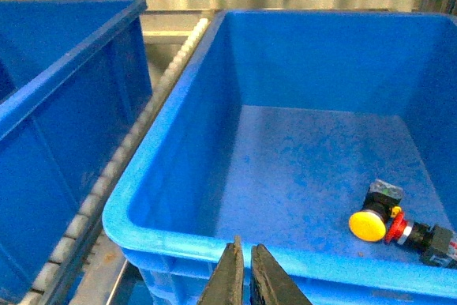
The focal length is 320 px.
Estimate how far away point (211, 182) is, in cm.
45.1
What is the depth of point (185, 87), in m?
0.307
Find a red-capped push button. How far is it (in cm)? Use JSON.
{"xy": [400, 228], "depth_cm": 33.8}
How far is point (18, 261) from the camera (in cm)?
32.5
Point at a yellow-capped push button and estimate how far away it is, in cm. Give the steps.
Position in the image: (372, 220)
Endpoints: (360, 239), (374, 213)
Size in the image = √((374 − 360)² + (239 − 213)²) = 30 px
Actual size ≈ 3.5 cm
Distance from the camera = focal length × actual size ÷ size in the image = 320 × 3.5 ÷ 30 = 37.3 cm
